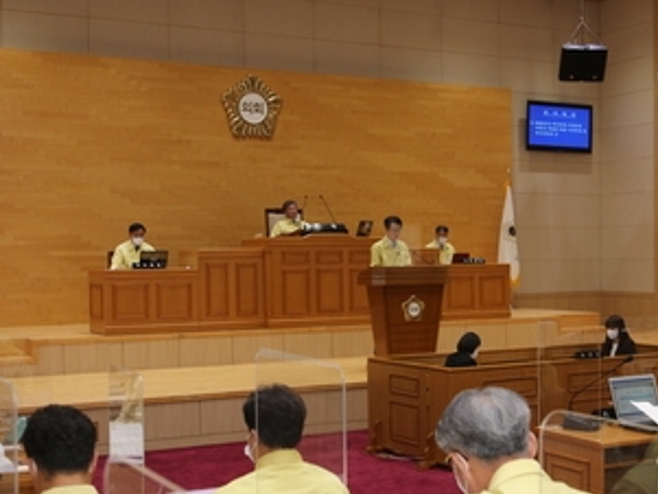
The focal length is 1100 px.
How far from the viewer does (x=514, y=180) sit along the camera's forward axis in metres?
14.8

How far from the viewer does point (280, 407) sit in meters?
3.41

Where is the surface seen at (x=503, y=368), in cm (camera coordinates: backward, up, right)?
(-775, -86, 124)

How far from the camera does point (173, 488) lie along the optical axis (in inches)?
96.9

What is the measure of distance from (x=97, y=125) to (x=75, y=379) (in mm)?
3567

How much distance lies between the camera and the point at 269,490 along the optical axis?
3349mm

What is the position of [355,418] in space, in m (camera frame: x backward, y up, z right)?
(-9.30, -1.45, 0.22)

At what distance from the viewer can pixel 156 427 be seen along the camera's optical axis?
8.49m

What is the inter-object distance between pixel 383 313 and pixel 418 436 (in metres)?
1.27

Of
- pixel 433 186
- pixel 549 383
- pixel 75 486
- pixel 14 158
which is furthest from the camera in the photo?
pixel 433 186

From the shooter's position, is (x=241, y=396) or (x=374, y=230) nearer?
(x=241, y=396)

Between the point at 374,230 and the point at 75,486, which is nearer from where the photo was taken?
the point at 75,486

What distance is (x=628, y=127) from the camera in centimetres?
1502

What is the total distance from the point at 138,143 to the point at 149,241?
3.60 feet

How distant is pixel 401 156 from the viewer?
13.9 meters

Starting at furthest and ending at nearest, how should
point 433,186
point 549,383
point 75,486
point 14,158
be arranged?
point 433,186 > point 14,158 > point 549,383 > point 75,486

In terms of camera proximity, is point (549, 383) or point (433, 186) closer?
point (549, 383)

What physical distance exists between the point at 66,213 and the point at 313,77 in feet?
11.1

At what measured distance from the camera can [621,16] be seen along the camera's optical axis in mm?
15074

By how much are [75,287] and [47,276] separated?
12.7 inches

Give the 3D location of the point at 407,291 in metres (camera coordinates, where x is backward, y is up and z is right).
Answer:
(-8.71, -0.35, 0.62)

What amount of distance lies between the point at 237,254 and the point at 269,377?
7.43m

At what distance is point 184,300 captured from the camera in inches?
431
